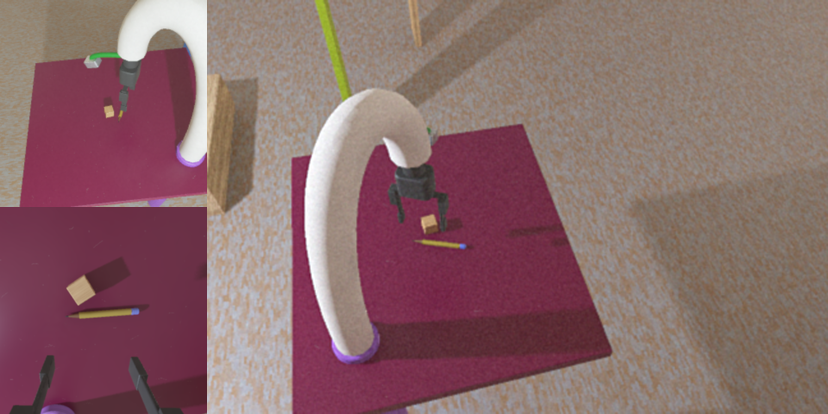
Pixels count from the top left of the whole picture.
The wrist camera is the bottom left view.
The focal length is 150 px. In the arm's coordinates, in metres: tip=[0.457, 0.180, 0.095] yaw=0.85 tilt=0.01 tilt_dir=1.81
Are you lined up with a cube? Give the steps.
Cube: at (81, 290)
Going straight down, the gripper lands at: (89, 326)
Offset right in the picture ≈ -0.014 m
Offset up in the picture ≈ 0.068 m
Picture right, in the arm's axes = (cos(yaw), sin(yaw)) = (cos(0.85), sin(0.85)) = (0.660, 0.751)
Picture up, in the arm's axes = (-sin(yaw), cos(yaw)) = (-0.751, 0.660)
Move = offset right · picture right + offset up · picture up = -0.014 · (0.660, 0.751) + 0.068 · (-0.751, 0.660) = (-0.060, 0.034) m
Goal = tip + move = (0.457, 0.180) + (-0.060, 0.034) = (0.397, 0.214) m
Length of the move = √((-0.060)² + 0.034²) = 0.069 m
Lined up (within 0.02 m)? 0.069 ≥ 0.02, so no
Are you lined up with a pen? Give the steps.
Pen: at (105, 313)
Going straight down, the gripper lands at: (89, 326)
Offset right in the picture ≈ 0.026 m
Offset up in the picture ≈ 0.027 m
Picture right, in the arm's axes = (cos(yaw), sin(yaw)) = (cos(0.85), sin(0.85)) = (0.660, 0.751)
Picture up, in the arm's axes = (-sin(yaw), cos(yaw)) = (-0.751, 0.660)
Move = offset right · picture right + offset up · picture up = 0.026 · (0.660, 0.751) + 0.027 · (-0.751, 0.660) = (-0.003, 0.037) m
Goal = tip + move = (0.457, 0.180) + (-0.003, 0.037) = (0.454, 0.217) m
Length of the move = √((-0.003)² + 0.037²) = 0.037 m
Lined up (within 0.02 m)? 0.037 ≥ 0.02, so no
